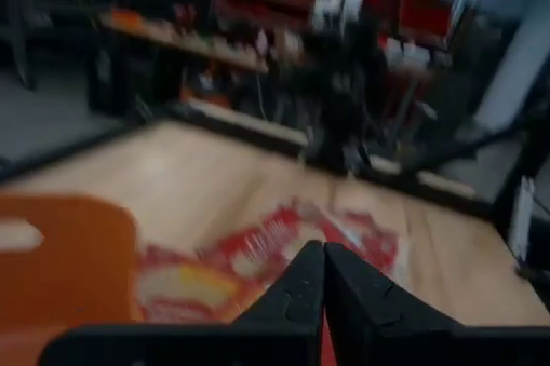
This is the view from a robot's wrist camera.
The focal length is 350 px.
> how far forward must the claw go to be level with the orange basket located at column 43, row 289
about 12.6cm
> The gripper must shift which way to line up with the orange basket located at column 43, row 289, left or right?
left
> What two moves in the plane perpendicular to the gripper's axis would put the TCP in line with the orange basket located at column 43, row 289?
20.1cm to the left, 10.0cm down
